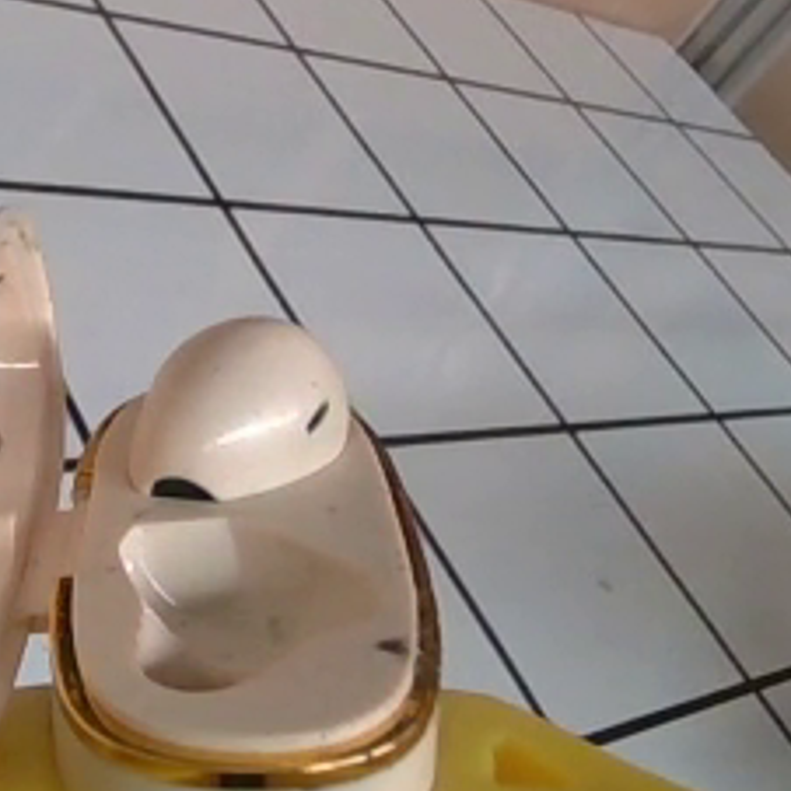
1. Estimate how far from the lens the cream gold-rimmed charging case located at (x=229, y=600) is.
9 centimeters
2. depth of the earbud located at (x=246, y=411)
9 centimeters
